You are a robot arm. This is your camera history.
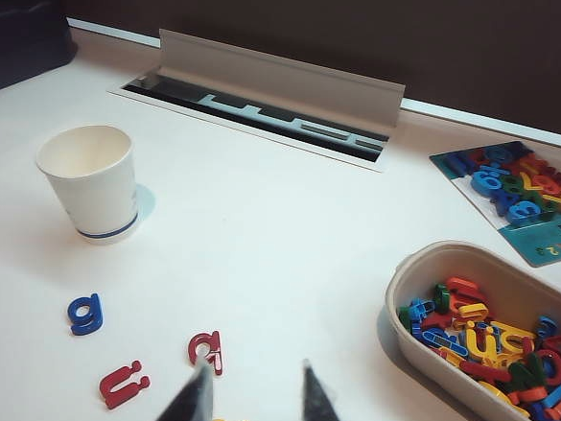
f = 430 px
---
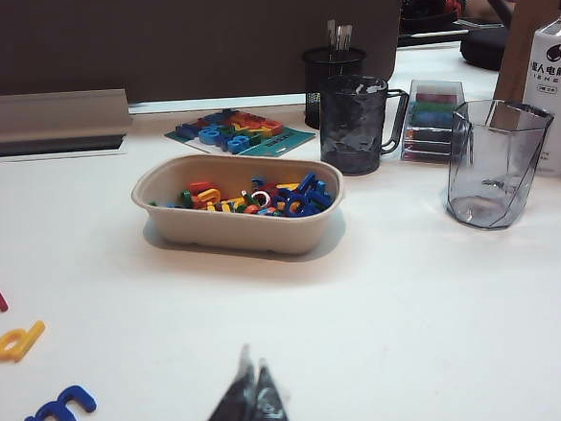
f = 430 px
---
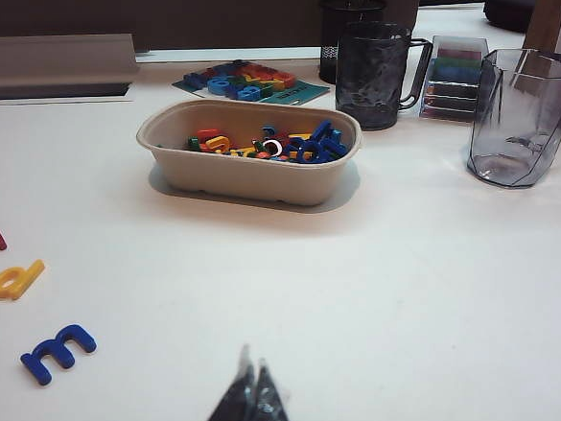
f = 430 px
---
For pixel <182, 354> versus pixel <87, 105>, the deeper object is pixel <87, 105>.
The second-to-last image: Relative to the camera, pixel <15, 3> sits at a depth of 0.60 meters.
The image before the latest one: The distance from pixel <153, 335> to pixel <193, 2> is 0.49 meters.
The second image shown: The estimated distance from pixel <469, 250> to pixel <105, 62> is 0.56 meters.
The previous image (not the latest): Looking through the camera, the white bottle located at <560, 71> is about 0.42 meters away.
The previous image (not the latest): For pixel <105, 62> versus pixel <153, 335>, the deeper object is pixel <105, 62>.
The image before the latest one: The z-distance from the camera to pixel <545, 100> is 0.44 meters.
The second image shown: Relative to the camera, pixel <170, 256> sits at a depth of 0.39 meters.
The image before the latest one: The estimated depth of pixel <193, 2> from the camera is 0.62 meters.
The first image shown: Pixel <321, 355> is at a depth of 0.32 meters.
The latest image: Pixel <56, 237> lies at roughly 0.34 meters from the camera.
